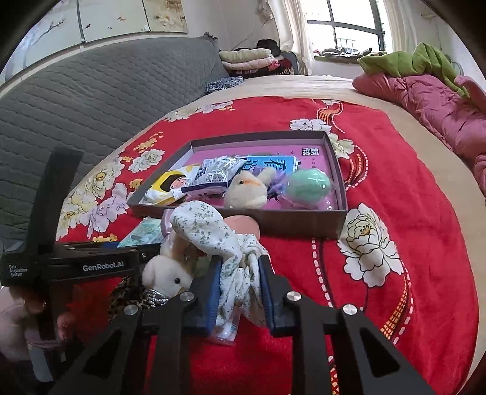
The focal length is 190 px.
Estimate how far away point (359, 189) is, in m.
0.221
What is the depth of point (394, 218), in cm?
18.2
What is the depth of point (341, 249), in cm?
16.6
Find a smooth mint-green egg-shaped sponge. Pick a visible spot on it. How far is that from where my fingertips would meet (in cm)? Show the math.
Where the fingertips would meet: pixel (242, 264), depth ≈ 12.9 cm
Smooth mint-green egg-shaped sponge: pixel (309, 185), depth ≈ 17.9 cm
Forward = object depth - fingertip depth = 17.9 - 12.9 = 5.0 cm
Right of the fingertips ≈ 6.8 cm
Down from the fingertips ≈ -6.4 cm
Distance = sqrt(forward^2 + right^2 + down^2) = sqrt(5.0^2 + 6.8^2 + (-6.4)^2) = 10.6 cm
